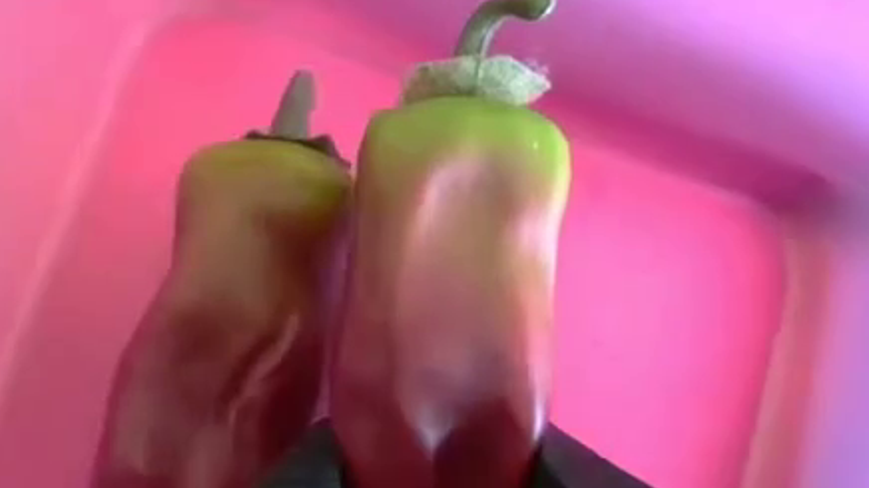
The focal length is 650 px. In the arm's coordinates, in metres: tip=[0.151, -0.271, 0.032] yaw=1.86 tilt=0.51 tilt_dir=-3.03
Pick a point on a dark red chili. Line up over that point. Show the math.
Dark red chili: pixel (447, 321)
Where the gripper would land: (429, 452)
Offset right in the picture ≈ -0.003 m
Offset up in the picture ≈ 0.018 m
Picture right, in the arm's axes = (cos(yaw), sin(yaw)) = (cos(1.86), sin(1.86)) = (-0.285, 0.958)
Picture up, in the arm's axes = (-sin(yaw), cos(yaw)) = (-0.958, -0.285)
Move = offset right × picture right + offset up × picture up = -0.003 × (-0.285, 0.958) + 0.018 × (-0.958, -0.285) = (-0.016, -0.008) m
Target = tip + move = (0.151, -0.271) + (-0.016, -0.008) = (0.135, -0.279) m
Length of the move = √((-0.016)² + (-0.008)²) = 0.018 m
Lined up before the move (within 0.02 m)? 0.018 < 0.02, so yes
